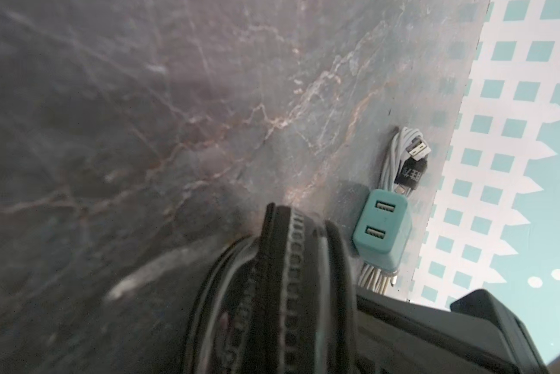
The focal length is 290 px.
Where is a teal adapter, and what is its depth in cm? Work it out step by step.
Location: (384, 224)
Edge pixels: (371, 264), (395, 193)
Apparent span = sqrt((395 - 371)^2 + (264 - 193)^2) = 75 px
True span: about 4.8 cm
Distance from the camera = focal length * true span / apparent span = 290 * 4.8 / 75 = 18.6 cm
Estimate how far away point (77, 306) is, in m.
0.058
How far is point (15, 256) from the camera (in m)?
0.047
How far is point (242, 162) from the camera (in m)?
0.086
